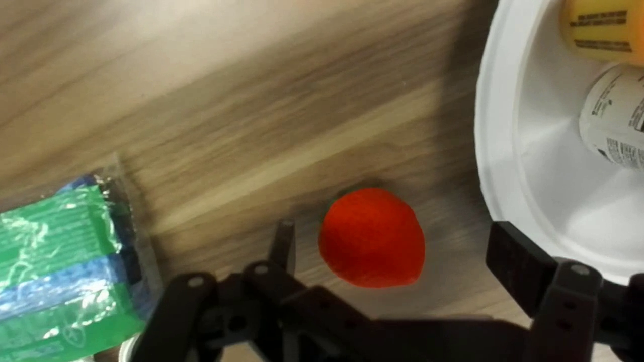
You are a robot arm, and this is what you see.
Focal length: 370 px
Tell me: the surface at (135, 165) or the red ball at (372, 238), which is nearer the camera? the red ball at (372, 238)
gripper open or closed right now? The gripper is open.
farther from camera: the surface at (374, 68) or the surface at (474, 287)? the surface at (474, 287)
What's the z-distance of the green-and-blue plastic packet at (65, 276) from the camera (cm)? 15.0 centimetres
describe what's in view A wrist camera view of a wood-grain surface with a round red object near black gripper fingers, a green-and-blue plastic packet on the left, and a white container holding a yellow item and a white labelled item on the right.
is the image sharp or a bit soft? A bit soft.
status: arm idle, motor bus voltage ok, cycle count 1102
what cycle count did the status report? The cycle count is 1102.
